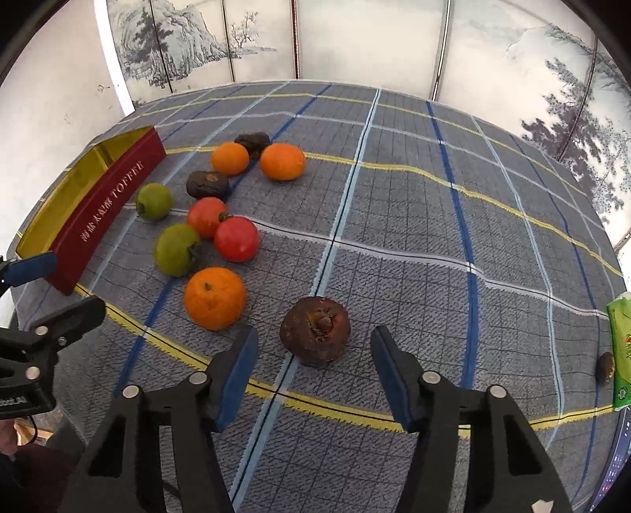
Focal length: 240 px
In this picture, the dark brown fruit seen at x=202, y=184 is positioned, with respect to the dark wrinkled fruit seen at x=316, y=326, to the left.
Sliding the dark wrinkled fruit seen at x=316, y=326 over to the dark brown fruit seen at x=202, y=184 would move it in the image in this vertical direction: up.
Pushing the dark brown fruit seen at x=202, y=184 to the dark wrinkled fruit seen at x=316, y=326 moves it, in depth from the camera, closer
